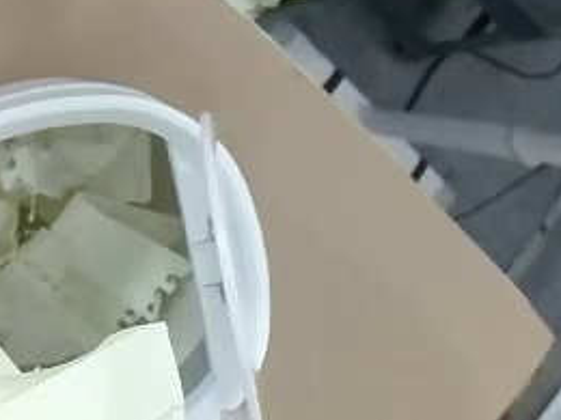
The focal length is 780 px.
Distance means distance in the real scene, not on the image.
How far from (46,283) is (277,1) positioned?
1.032m

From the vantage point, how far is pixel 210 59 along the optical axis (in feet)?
1.250

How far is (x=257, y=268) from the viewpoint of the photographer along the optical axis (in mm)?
261

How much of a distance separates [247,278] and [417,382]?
9.66 inches

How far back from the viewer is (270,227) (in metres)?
0.413

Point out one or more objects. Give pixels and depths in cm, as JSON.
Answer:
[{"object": "white bin", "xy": [242, 300], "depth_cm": 26.8}]

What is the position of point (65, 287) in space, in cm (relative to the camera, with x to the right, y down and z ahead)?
(-9.1, 3.3, 32.4)

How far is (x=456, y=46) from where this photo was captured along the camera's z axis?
1384 mm

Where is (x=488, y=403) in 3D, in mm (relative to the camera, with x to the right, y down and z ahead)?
(140, 127, 500)

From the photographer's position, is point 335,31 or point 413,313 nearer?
point 413,313

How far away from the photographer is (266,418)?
1.434ft

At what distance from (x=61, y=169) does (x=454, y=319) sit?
272 mm

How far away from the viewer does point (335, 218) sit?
16.78 inches

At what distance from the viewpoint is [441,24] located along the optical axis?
1.450 metres

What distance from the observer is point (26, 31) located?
1.131 feet

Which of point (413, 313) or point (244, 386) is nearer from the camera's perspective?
point (244, 386)

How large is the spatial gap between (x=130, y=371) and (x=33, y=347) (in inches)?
8.52

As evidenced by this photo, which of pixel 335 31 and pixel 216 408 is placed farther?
pixel 335 31
